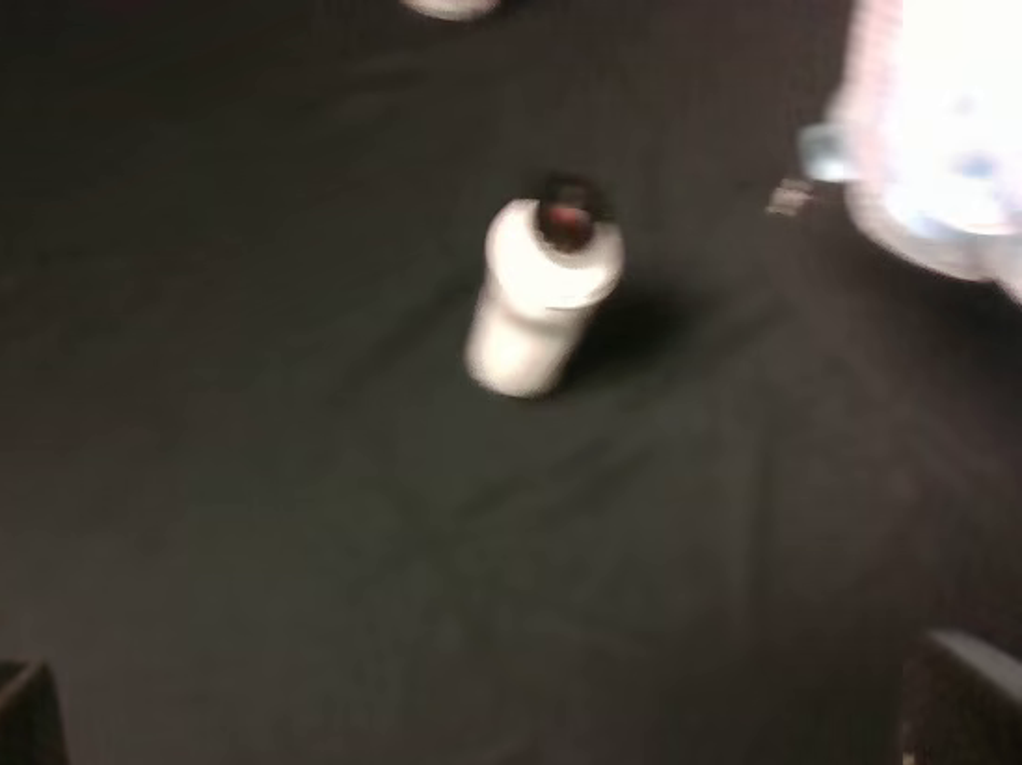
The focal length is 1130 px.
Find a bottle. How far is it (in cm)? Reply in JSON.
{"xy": [551, 246], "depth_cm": 38.9}
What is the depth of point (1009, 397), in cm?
50.9
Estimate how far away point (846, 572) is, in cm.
48.8
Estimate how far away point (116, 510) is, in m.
0.483
